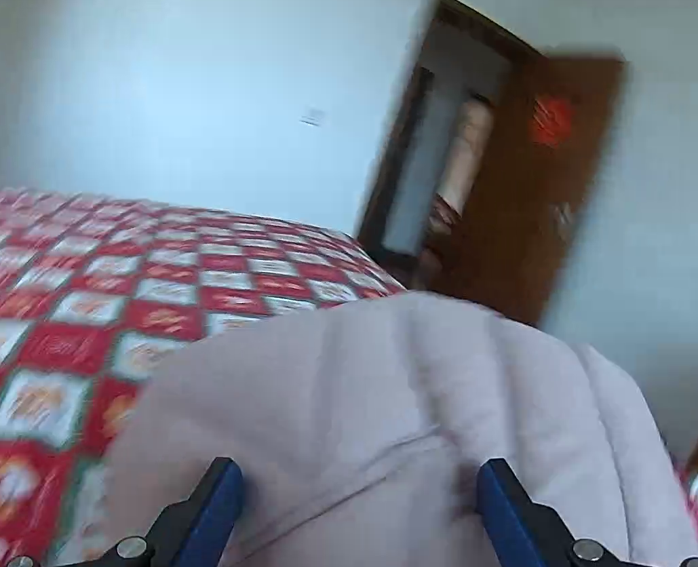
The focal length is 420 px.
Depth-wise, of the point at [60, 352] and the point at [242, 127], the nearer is the point at [60, 352].
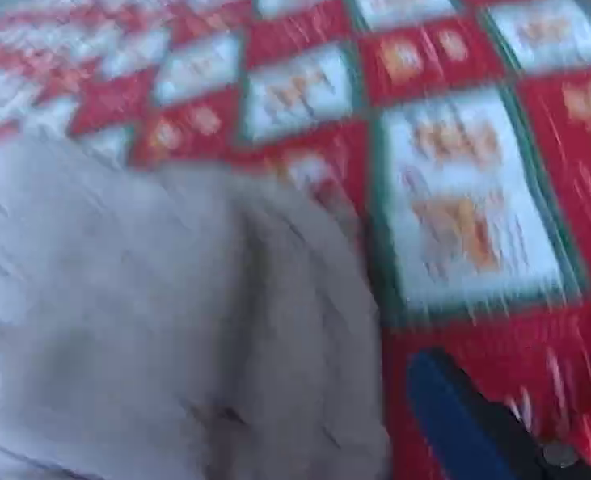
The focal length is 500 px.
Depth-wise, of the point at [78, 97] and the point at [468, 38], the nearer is the point at [468, 38].
